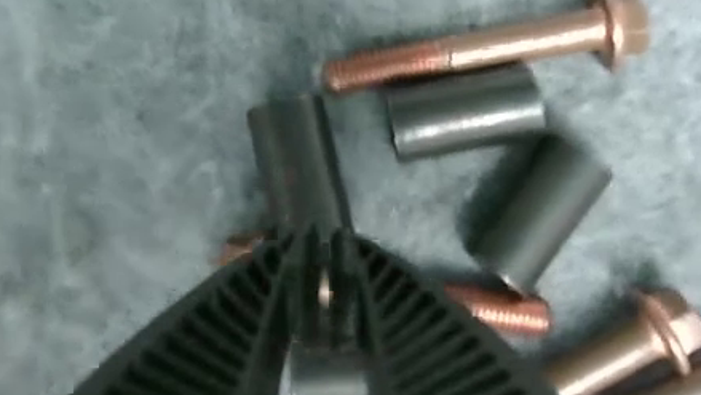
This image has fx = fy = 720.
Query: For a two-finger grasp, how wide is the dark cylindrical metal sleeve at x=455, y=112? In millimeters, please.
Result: 16 millimeters.
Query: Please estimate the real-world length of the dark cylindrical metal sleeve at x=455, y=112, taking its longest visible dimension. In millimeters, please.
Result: 33 millimeters.
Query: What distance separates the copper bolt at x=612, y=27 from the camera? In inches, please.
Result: 6.3 inches.
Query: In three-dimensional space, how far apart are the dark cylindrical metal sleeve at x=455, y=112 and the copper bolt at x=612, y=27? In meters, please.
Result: 0.040 meters.
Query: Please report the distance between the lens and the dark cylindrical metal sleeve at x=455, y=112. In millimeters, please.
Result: 158 millimeters.
